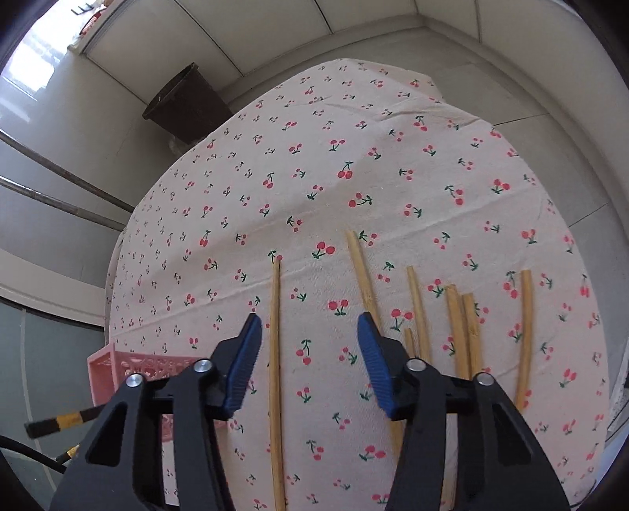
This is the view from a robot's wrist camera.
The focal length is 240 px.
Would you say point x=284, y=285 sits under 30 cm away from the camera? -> yes
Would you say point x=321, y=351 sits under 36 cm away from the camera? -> yes
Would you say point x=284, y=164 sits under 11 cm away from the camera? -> no
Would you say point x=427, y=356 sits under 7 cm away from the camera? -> no
